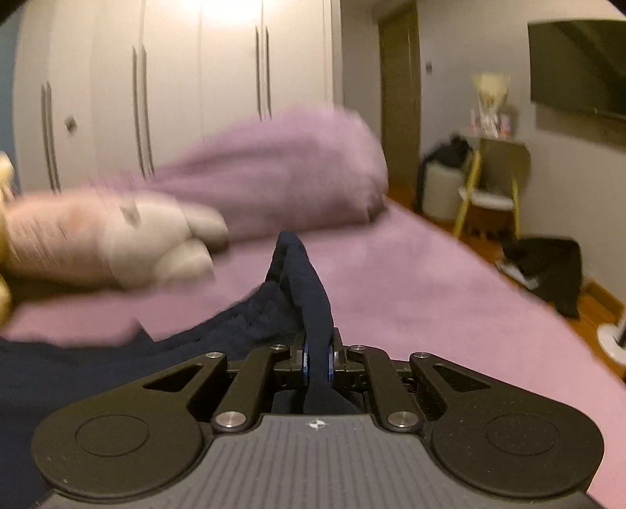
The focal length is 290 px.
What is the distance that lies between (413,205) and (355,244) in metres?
1.90

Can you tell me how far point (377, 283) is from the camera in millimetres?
375

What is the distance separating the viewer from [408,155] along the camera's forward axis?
2.76m

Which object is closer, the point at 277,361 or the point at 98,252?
the point at 277,361

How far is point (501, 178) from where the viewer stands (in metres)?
1.58

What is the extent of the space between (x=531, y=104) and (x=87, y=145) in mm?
2798

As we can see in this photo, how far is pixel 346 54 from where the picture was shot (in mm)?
2675

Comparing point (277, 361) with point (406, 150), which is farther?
point (406, 150)

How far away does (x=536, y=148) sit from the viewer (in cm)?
123.9

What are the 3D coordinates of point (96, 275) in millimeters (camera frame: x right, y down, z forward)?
(-339, 15, 354)

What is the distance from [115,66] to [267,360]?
2.12m

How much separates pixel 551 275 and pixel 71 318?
1.70 metres

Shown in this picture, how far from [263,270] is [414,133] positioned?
2707 millimetres

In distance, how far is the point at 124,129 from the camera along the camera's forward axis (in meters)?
1.41

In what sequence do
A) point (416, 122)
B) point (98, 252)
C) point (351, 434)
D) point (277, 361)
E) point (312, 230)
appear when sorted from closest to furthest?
point (351, 434) < point (277, 361) < point (98, 252) < point (312, 230) < point (416, 122)

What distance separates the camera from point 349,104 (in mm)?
2971

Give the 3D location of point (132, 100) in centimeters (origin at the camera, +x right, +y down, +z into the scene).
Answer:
(-115.8, -103.2, 134.2)

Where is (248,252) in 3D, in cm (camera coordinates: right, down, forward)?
(-11.5, -2.2, 47.9)

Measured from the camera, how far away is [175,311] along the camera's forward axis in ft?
1.10

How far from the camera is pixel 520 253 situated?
4.214 feet

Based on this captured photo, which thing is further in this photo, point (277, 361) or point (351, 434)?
point (277, 361)

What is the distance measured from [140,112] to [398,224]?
1750mm

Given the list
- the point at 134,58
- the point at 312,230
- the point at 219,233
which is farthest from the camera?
the point at 134,58
